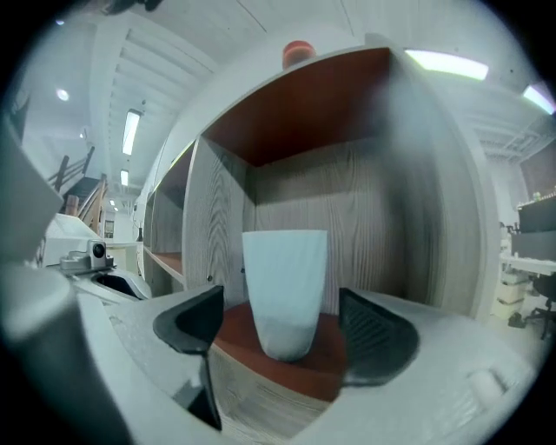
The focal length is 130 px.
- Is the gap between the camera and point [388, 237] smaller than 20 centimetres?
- yes
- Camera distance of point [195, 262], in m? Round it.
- 0.15 metres
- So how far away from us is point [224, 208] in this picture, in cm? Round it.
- 20 centimetres
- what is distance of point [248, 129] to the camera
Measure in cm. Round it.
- 16 centimetres
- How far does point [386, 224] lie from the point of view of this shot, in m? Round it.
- 0.14 metres
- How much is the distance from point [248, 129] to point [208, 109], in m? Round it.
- 0.67 metres
